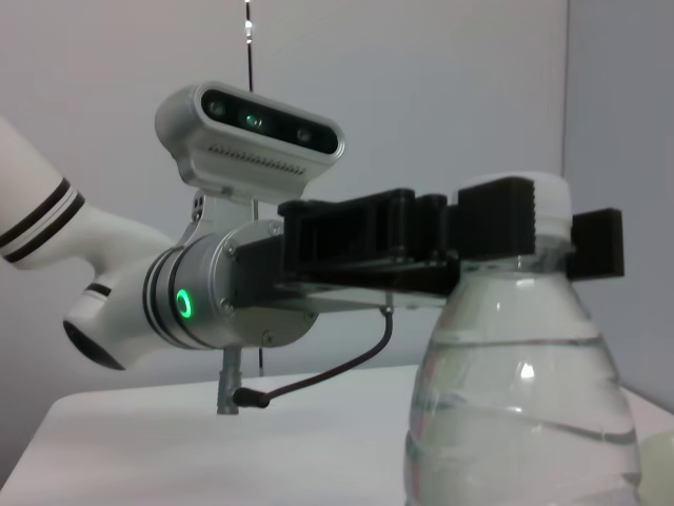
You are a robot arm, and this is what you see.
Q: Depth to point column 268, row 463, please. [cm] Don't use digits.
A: fifty-one centimetres
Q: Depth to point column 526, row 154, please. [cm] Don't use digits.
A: seventy-nine centimetres
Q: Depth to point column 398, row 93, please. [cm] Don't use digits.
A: seventy-four centimetres
